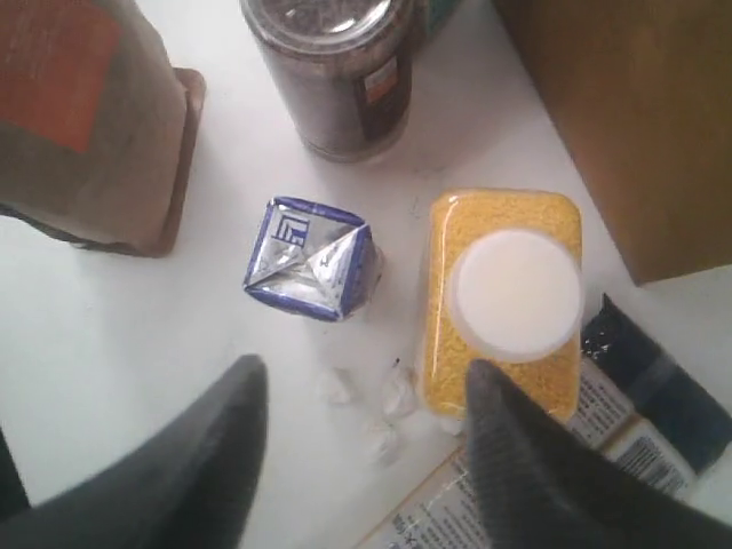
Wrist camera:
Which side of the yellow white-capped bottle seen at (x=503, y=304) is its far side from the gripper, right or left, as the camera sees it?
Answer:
right
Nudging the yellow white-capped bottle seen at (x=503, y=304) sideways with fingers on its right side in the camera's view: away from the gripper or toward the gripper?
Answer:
toward the gripper
